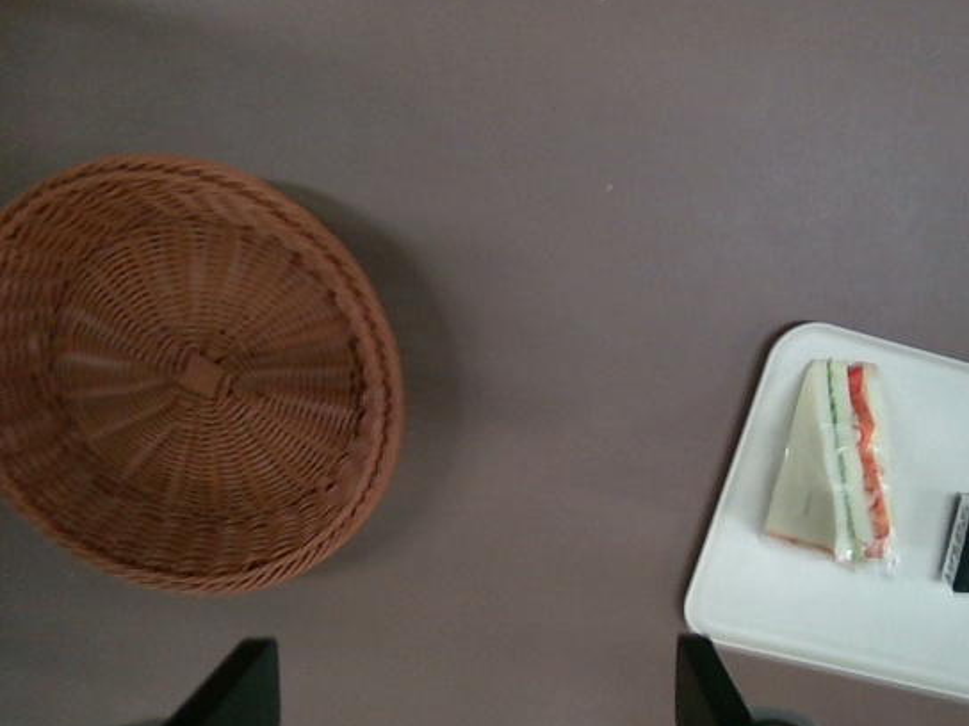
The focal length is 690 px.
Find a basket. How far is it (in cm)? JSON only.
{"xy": [203, 388], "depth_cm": 48.3}
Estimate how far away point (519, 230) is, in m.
0.481
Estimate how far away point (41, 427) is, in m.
0.478
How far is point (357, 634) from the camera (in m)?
0.548
